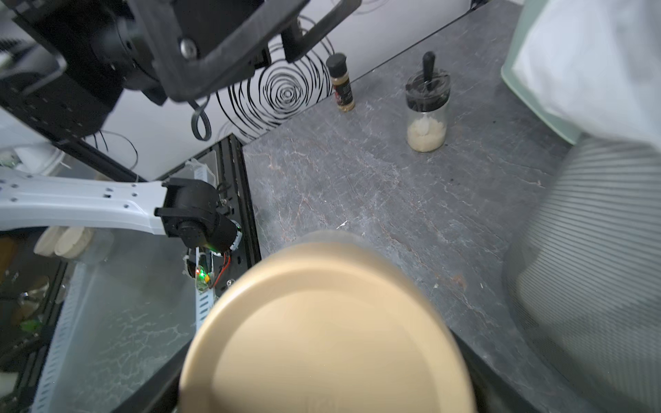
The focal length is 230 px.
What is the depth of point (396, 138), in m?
0.450
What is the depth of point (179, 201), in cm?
35.1
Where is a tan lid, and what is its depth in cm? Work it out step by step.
Position in the image: (322, 334)
Edges: (200, 327), (446, 327)
Size in pixels = 446 − 200 = 246 px
Physical size ≈ 6.7 cm
Distance from the camera = focal length × physical size / size in pixels = 230 × 6.7 / 246 = 6.3 cm
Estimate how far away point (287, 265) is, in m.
0.062
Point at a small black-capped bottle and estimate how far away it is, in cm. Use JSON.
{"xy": [336, 62], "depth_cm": 45.2}
